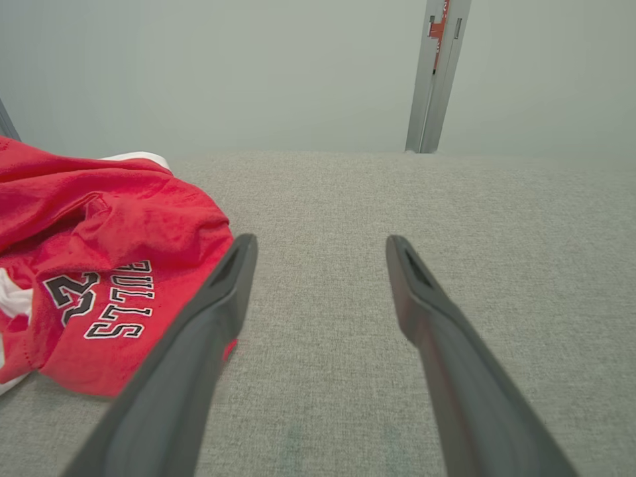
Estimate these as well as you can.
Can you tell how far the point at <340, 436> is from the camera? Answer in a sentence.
From where the picture was taken, the point at <340, 436> is about 0.16 meters away.
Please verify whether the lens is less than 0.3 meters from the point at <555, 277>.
yes
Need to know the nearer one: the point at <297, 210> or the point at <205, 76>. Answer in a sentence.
In the comparison between the point at <297, 210> and the point at <205, 76>, the closer to the camera is the point at <297, 210>.
